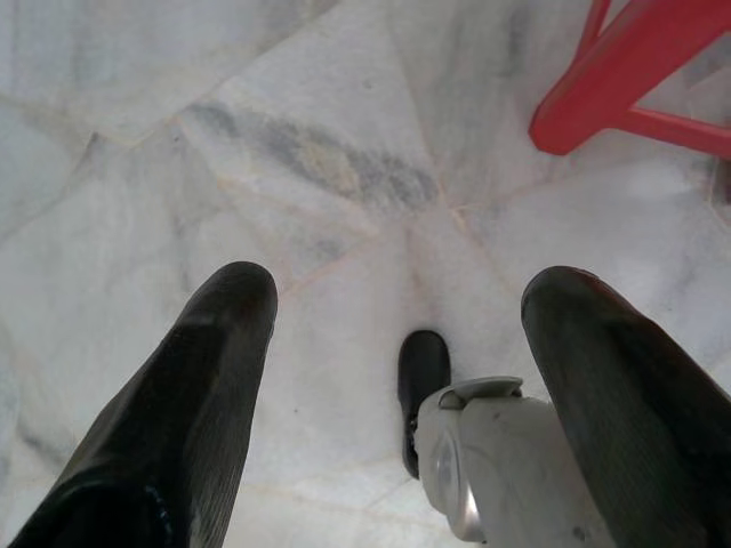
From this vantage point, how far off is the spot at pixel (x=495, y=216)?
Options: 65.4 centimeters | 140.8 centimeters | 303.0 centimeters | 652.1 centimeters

65.4 centimeters

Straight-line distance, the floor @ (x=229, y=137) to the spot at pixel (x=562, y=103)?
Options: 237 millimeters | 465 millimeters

465 millimeters

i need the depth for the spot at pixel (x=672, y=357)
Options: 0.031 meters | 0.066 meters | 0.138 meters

0.066 meters

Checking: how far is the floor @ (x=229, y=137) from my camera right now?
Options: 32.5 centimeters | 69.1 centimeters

69.1 centimeters

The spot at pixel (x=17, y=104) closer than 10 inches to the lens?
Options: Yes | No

No

